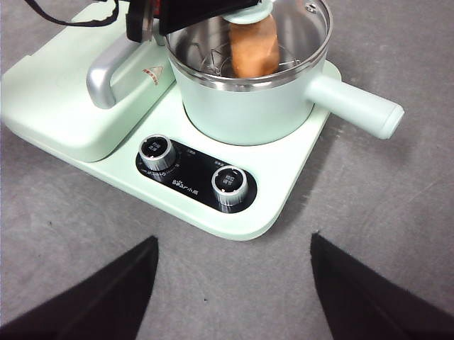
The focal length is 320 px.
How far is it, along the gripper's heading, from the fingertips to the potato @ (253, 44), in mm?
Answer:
216
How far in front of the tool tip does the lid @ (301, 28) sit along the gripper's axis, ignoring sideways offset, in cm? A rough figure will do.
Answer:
26
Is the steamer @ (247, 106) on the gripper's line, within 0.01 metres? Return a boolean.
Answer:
false
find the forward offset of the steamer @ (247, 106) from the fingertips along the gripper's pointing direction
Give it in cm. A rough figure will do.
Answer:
18
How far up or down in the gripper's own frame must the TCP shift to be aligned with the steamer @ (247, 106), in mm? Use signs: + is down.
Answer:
-21
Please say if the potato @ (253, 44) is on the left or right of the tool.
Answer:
right
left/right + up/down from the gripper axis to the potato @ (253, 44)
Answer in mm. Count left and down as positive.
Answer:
[-19, -73]
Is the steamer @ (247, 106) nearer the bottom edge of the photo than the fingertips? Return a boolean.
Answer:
false
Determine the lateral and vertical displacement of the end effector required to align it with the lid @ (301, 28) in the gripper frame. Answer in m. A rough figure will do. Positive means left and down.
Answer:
[-0.07, -0.09]
